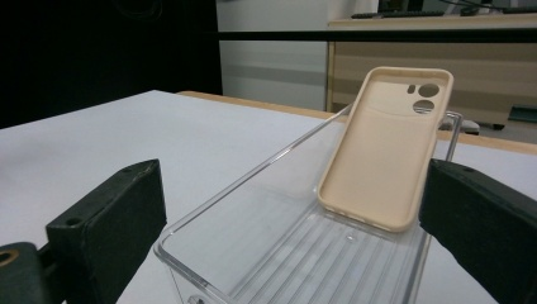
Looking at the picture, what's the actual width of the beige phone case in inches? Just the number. 3.1
